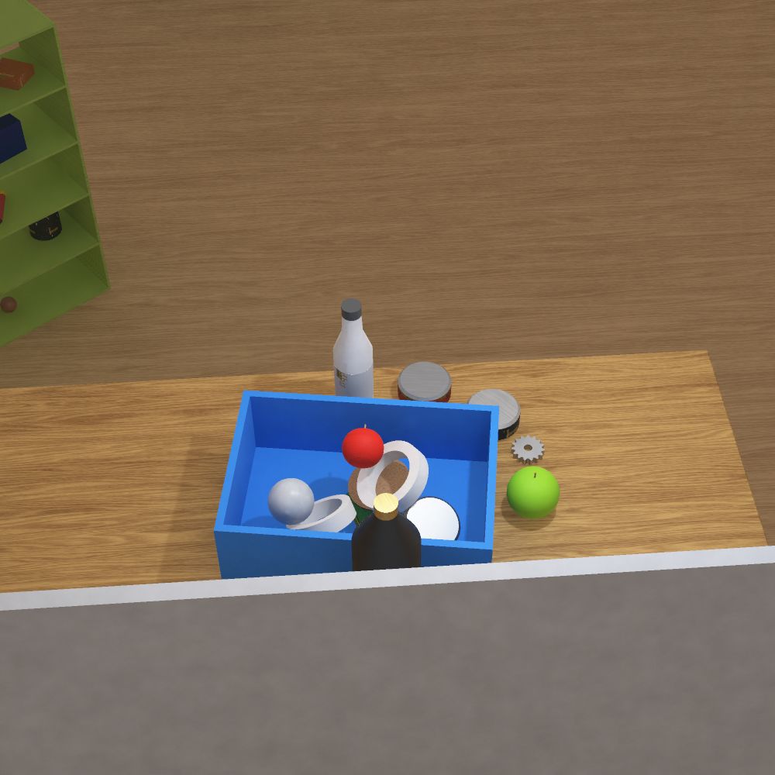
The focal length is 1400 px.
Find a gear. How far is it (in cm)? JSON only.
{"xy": [528, 455], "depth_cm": 212.9}
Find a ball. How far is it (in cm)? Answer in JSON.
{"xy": [291, 501], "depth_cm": 196.0}
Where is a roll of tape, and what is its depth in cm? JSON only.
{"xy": [411, 483], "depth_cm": 196.9}
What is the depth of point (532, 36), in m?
4.516
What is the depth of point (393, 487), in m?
2.042
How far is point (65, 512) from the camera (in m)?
2.075
